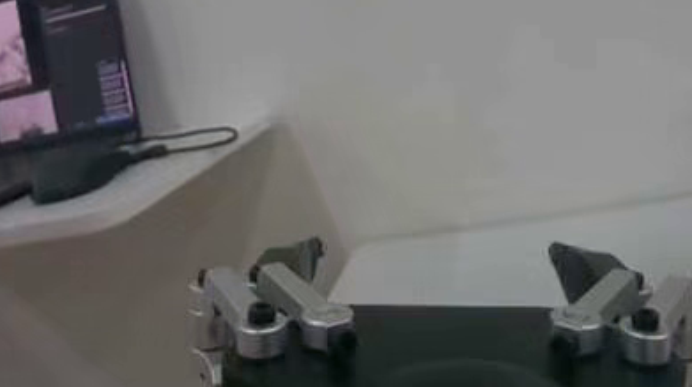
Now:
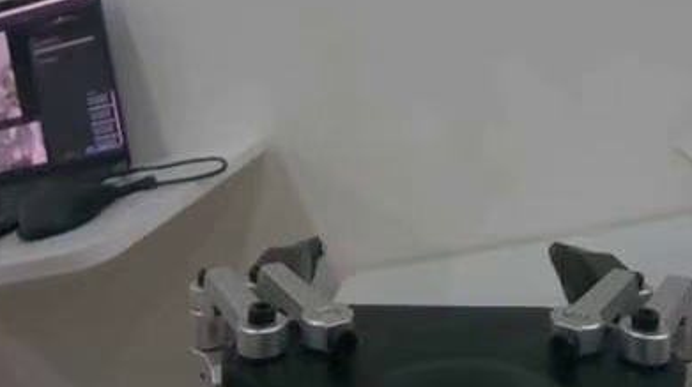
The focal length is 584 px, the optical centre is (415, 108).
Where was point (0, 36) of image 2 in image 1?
[11, 4]
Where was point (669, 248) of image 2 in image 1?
[679, 226]
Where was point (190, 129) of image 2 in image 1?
[200, 100]
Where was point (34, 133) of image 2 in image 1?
[45, 102]
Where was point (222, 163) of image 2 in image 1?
[232, 133]
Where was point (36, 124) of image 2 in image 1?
[46, 93]
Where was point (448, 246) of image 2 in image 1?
[456, 222]
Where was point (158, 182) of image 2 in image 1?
[169, 150]
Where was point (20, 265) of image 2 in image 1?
[33, 227]
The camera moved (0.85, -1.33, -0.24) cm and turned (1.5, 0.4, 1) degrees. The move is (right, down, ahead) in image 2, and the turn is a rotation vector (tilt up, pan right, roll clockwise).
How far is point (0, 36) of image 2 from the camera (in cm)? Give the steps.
Match in image 1: (11, 4)
Lens distortion: small
With the camera's turn undone = (11, 4) rotated by (-1.5, -0.4, -1) degrees = (5, 26)
Shift in y = 26 - 36 = -10 px
Pixels from centre = 26 - 108 = -82 px
Depth = (focal length * move down - pixels from centre * move ahead) / shift = (584 * (-1.33) - (-82) * (-0.24)) / (-10) = (-776.72 - 19.68) / (-10) = -796.4 / (-10) = 79.6 cm
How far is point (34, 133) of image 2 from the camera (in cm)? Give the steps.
Match in image 1: (45, 102)
Lens distortion: small
With the camera's turn undone = (45, 102) rotated by (-1.5, -0.4, -1) degrees = (39, 124)
Shift in y = 124 - 133 = -9 px, too small to triangulate
Depth ≈ 77.9 cm
